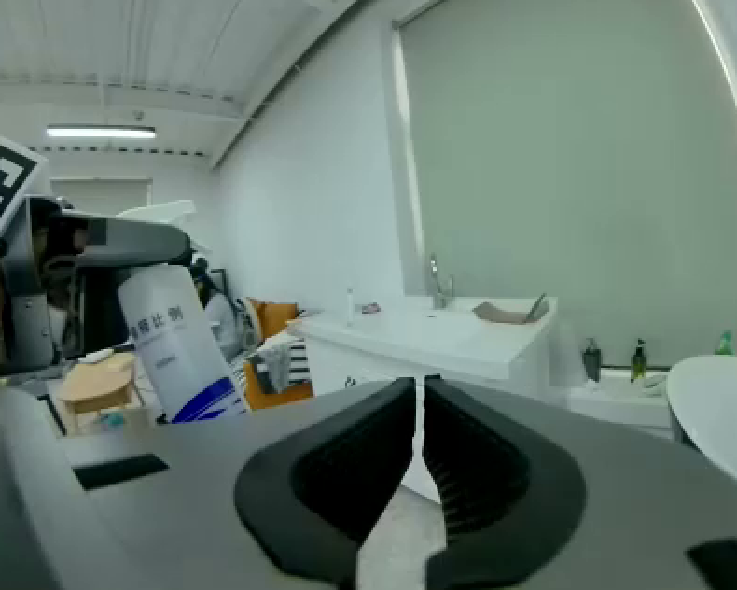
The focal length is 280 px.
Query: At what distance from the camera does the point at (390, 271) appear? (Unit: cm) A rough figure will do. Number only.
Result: 157
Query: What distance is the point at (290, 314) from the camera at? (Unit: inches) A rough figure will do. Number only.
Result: 95
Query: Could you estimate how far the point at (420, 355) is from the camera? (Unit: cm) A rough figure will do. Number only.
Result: 83
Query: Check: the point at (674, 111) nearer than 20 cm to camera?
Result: no
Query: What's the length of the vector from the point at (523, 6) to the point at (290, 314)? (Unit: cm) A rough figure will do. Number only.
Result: 259
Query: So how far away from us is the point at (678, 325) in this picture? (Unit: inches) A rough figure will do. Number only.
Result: 27
